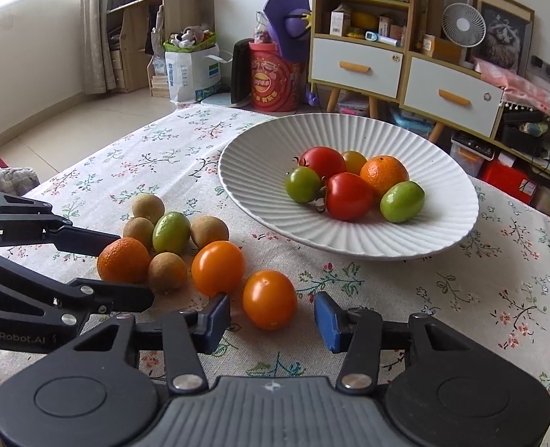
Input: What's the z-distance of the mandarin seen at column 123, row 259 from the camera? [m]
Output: 0.155 m
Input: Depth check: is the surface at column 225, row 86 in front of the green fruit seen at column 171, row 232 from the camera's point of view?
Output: no
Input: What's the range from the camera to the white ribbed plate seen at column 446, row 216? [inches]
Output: 7.1 in
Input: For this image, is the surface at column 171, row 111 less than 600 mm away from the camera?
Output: no
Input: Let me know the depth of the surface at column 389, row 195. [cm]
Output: 18.9 cm
